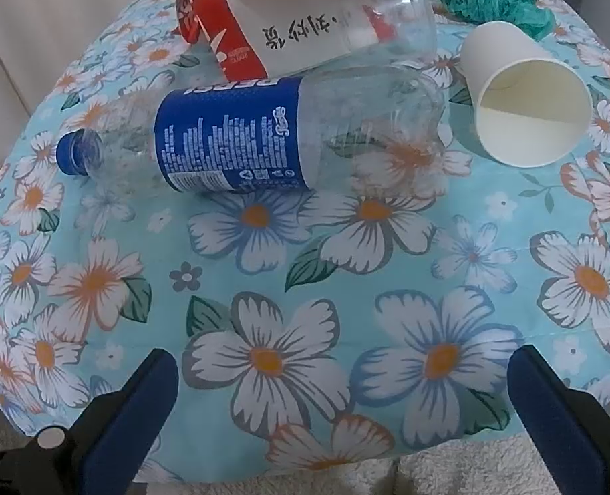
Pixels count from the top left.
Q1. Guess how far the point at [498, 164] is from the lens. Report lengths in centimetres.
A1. approx. 21.7 cm

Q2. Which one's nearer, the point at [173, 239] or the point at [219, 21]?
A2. the point at [173, 239]

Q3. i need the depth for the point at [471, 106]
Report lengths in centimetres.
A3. approx. 24.7 cm

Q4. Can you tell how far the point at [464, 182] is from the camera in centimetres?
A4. approx. 21.3 cm

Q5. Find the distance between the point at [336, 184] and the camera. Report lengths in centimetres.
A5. approx. 22.6 cm

